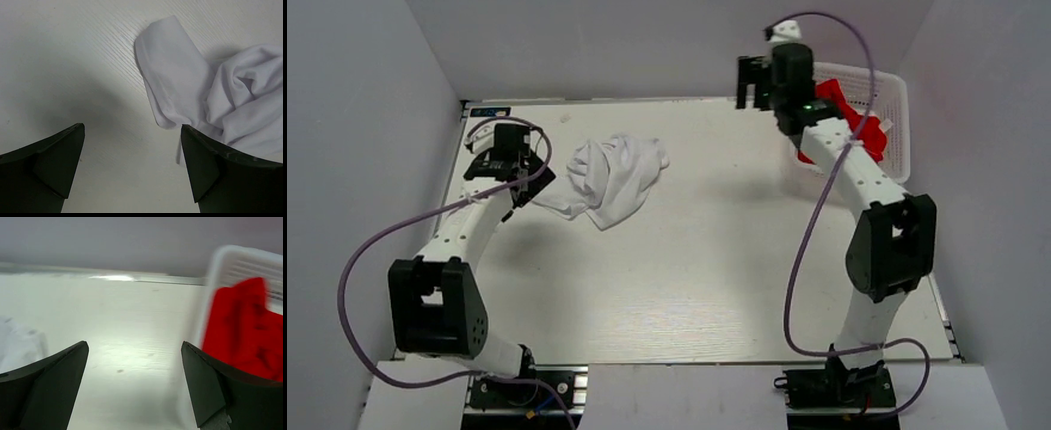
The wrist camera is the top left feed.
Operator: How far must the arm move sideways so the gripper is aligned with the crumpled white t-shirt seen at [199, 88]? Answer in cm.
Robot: 9.6 cm right or so.
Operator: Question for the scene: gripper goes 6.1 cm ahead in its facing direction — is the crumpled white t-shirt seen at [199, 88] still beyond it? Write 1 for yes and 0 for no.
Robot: 1
